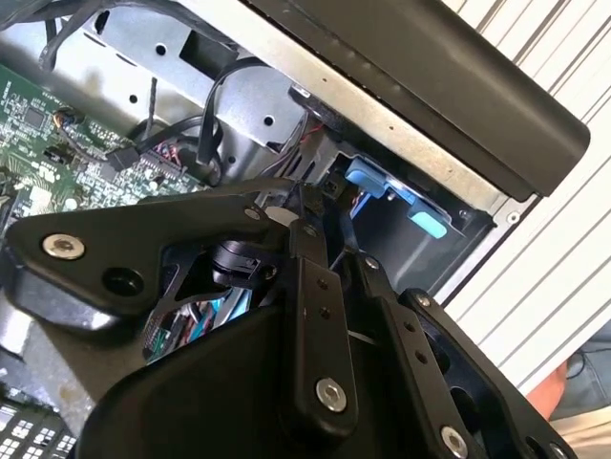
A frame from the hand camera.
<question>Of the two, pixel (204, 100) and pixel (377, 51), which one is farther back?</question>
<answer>pixel (204, 100)</answer>
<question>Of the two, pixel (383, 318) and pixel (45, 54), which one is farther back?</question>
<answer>pixel (45, 54)</answer>
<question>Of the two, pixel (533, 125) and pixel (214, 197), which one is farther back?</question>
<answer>pixel (533, 125)</answer>
